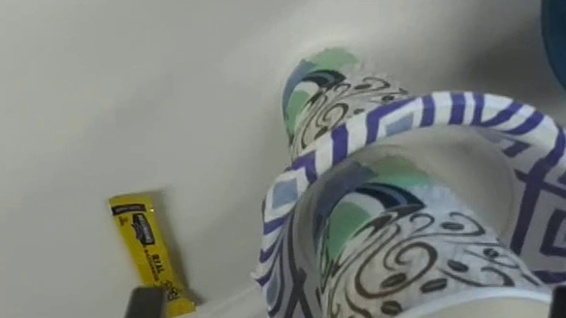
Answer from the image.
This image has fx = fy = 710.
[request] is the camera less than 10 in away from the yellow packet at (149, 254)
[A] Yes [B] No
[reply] [B]
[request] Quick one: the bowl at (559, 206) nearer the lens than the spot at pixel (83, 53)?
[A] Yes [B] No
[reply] [A]
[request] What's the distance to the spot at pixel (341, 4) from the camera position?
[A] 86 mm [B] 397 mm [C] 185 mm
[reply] [B]
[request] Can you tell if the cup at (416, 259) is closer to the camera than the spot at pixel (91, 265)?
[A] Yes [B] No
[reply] [A]
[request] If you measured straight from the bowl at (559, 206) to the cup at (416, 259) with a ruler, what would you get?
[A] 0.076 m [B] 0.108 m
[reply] [B]
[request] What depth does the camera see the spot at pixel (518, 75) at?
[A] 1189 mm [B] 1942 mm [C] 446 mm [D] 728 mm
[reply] [C]
